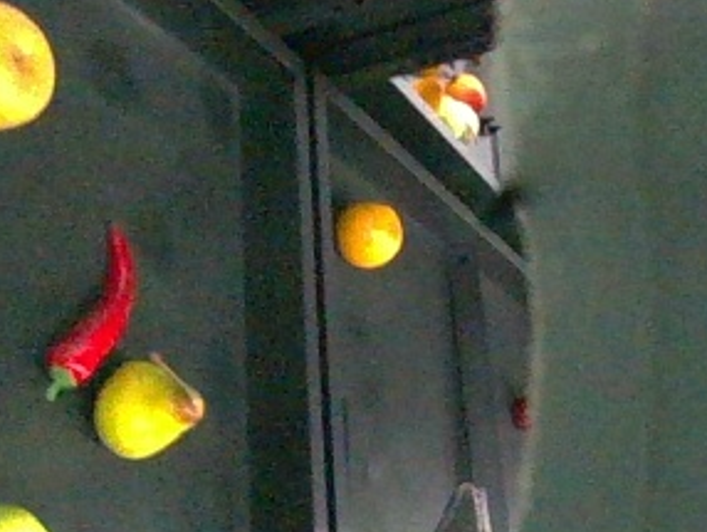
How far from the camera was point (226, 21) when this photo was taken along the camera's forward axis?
92.3cm

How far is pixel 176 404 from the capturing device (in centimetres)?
70.9

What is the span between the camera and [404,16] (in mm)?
1018

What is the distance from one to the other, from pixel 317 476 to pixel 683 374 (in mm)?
849

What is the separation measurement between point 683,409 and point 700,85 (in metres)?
0.019

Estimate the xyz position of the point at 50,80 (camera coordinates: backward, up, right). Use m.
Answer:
(-0.661, 0.120, -0.196)

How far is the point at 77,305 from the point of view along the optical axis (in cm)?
73.4

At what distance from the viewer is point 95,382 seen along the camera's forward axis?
733mm

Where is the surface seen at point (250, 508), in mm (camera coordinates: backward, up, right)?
(-885, -218, -91)

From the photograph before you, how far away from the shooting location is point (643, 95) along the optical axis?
0.055 metres

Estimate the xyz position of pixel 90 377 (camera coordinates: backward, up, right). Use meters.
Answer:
(-0.728, -0.081, -0.190)

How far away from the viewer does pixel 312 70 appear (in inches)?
41.71

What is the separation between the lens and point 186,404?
71.2cm

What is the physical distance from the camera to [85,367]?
690 mm
